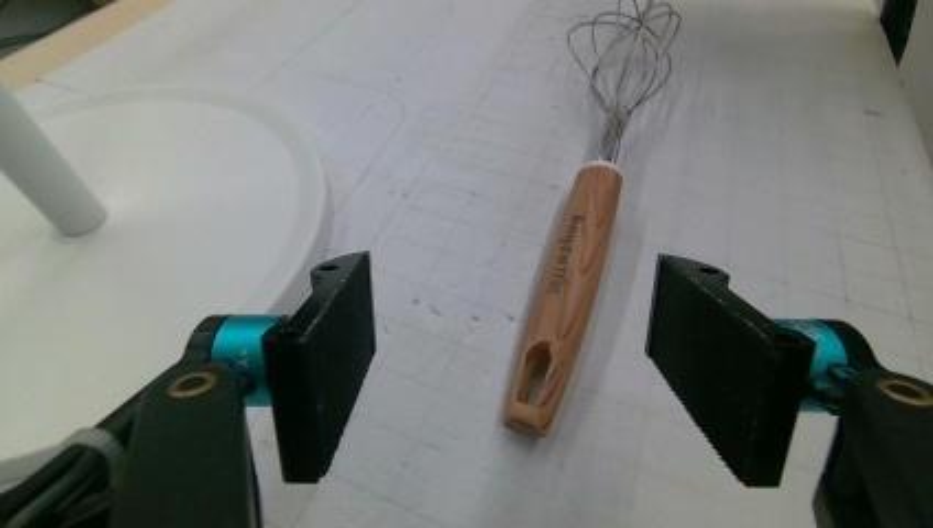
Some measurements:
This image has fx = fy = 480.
need distance the whisk at x=619, y=42 to the white stand at x=203, y=172
Use inches. A rough figure will do. Number only.
11
How far away from the viewer does the whisk at x=619, y=42 sit (inches)? A rough figure will do. Number only.
13
Which one is less deep in the scene, the handle at x=571, y=269 or the white stand at x=203, y=172?
handle
